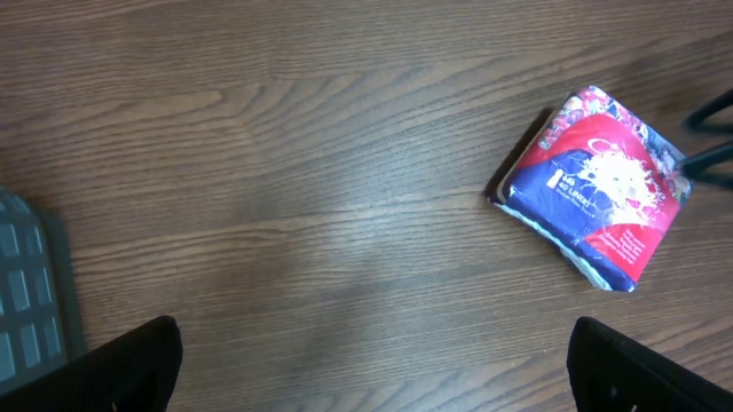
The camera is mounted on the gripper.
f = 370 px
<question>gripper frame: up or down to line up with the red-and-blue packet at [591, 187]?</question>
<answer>down</answer>
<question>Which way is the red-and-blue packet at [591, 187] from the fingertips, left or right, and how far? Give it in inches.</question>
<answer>7.0 in to the right</answer>
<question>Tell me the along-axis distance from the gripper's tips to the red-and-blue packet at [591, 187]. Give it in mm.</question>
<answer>203 mm</answer>
